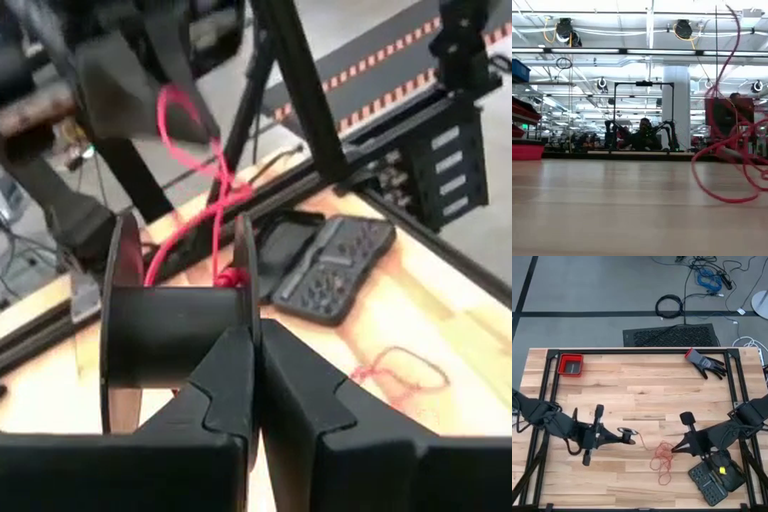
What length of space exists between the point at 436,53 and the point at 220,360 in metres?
0.754

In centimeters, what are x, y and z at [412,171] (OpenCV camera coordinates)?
(23.9, -13.0, 73.2)

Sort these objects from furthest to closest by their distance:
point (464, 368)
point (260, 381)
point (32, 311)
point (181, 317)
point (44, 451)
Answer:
1. point (32, 311)
2. point (464, 368)
3. point (181, 317)
4. point (260, 381)
5. point (44, 451)

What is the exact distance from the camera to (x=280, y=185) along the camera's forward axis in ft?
2.388

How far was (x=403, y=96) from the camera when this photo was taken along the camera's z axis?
7.710ft

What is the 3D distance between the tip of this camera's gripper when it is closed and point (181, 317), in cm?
2.0

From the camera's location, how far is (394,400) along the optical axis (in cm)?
42.2

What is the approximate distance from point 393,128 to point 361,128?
47mm

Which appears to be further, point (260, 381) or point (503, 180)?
point (503, 180)

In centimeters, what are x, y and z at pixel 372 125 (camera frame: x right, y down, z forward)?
(18.1, -20.5, 74.6)

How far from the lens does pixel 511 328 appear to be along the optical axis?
1.415 feet

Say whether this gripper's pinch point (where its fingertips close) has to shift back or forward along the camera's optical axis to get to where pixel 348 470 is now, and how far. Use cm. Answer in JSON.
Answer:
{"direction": "back", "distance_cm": 5.6}

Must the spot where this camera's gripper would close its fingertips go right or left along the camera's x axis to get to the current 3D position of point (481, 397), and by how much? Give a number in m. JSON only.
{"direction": "right", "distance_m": 0.186}

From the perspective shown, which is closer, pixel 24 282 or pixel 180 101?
pixel 180 101

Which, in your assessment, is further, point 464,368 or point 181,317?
point 464,368

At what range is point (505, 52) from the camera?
89.49 inches

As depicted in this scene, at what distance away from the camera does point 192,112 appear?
0.795 ft

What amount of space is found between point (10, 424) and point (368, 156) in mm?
626

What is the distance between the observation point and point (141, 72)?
244 mm

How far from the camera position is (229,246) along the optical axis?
69.0 cm

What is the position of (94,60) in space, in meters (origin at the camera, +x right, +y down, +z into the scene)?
(-0.084, -0.102, 0.234)

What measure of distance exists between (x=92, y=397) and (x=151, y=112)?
438mm

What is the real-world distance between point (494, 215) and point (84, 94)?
1.557 meters

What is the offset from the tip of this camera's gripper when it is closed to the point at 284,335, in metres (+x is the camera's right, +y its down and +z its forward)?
(0.005, -0.004, -0.015)

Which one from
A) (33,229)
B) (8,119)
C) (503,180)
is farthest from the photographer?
(33,229)

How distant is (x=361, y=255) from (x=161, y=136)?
1.136ft

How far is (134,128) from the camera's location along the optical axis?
0.267 metres
